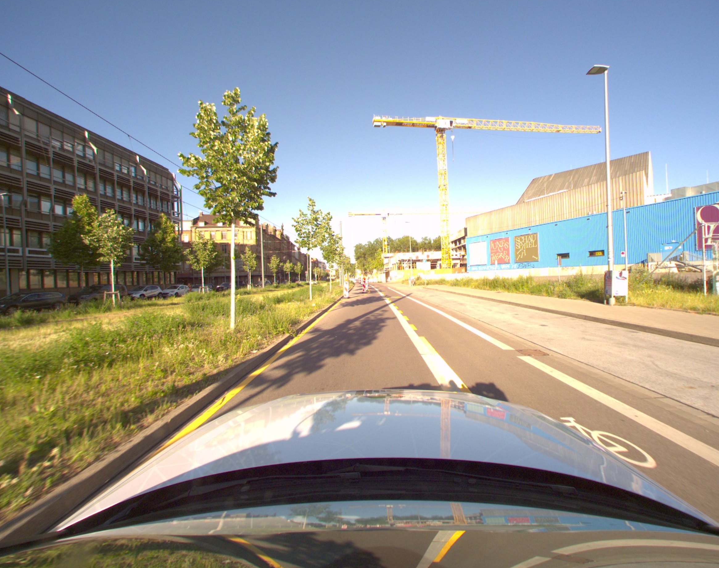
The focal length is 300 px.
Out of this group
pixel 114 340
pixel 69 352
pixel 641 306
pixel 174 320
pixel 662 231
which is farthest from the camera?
pixel 662 231

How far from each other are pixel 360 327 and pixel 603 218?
1666 inches

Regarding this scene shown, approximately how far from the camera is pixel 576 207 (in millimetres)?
56963

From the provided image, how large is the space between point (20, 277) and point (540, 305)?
4662 cm

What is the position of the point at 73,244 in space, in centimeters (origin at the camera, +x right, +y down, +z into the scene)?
(-2582, -362, 2859)

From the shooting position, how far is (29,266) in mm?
33445

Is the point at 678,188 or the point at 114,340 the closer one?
the point at 114,340

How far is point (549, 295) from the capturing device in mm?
14688

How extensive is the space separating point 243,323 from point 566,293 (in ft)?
45.3

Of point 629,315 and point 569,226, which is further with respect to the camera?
point 569,226

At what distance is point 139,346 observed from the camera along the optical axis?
5.86 meters

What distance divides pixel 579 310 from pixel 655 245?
3440 cm

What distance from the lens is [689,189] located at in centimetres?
3220

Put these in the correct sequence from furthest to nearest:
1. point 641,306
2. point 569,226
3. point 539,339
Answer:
point 569,226, point 641,306, point 539,339

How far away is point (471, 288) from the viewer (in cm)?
2542

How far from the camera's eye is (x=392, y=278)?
71.6 m

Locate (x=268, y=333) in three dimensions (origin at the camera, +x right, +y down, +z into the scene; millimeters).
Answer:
(-2323, 1250, 7925)

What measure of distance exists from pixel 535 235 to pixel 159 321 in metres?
49.9

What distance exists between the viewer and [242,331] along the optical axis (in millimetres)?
7385

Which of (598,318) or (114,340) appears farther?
(598,318)

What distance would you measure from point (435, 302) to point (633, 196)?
55.0 m

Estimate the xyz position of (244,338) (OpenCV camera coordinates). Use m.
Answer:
(-2.54, 1.18, 6.85)

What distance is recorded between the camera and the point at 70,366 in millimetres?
4727
